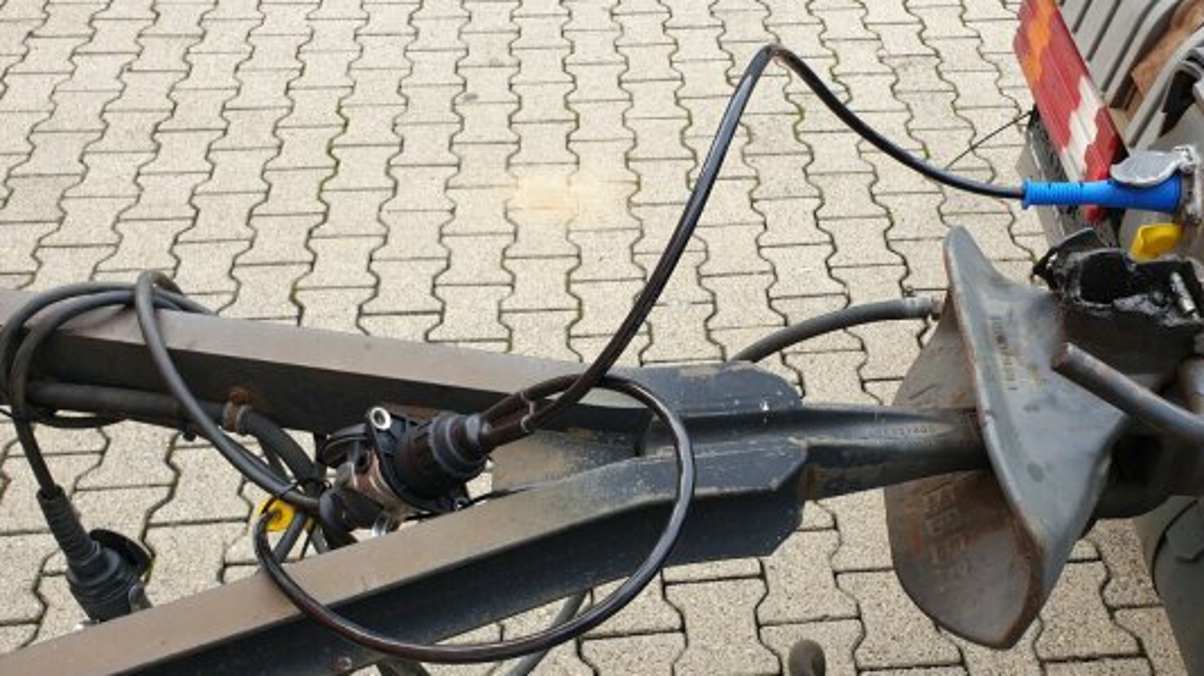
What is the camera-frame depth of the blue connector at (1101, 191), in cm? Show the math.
Edges: (1022, 199), (1182, 193)
Physical size across the view ≈ 14.4 cm
Size in pixels = √((1182 − 1022)² + (199 − 193)²) = 160 px
Focal length ≈ 1080 px
Depth = focal length × physical size / size in pixels = 1080 × 14.4 / 160 = 97.2 cm
